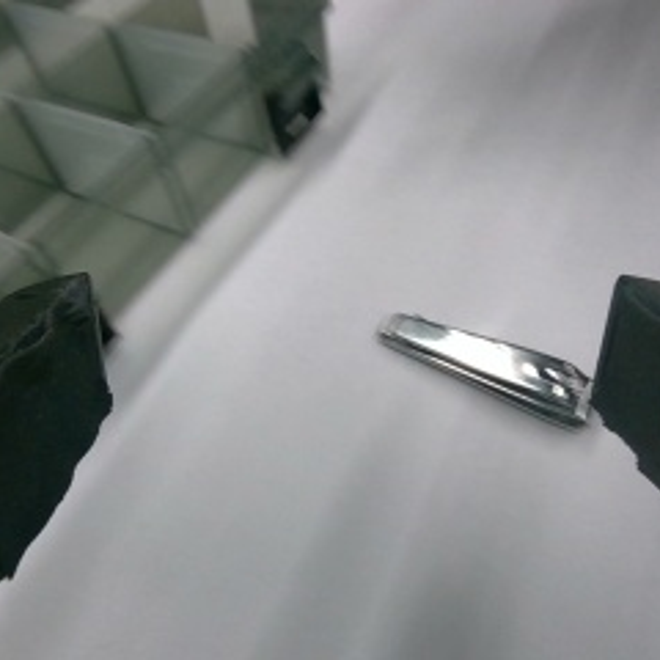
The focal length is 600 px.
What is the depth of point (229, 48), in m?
0.197
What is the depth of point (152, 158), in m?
0.170
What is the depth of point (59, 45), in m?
0.243
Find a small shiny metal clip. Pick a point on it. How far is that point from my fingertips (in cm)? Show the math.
Where the fingertips would meet: pixel (363, 340), depth ≈ 11.2 cm
Small shiny metal clip: pixel (526, 378), depth ≈ 15.0 cm
Ahead = object depth - fingertip depth = 15.0 - 11.2 = 3.8 cm
Right of the fingertips ≈ 4.5 cm
Down from the fingertips ≈ 1.0 cm
Straight-line distance = sqrt(ahead^2 + right^2 + down^2) = sqrt(3.8^2 + 4.5^2 + 1.0^2) = 6.0 cm
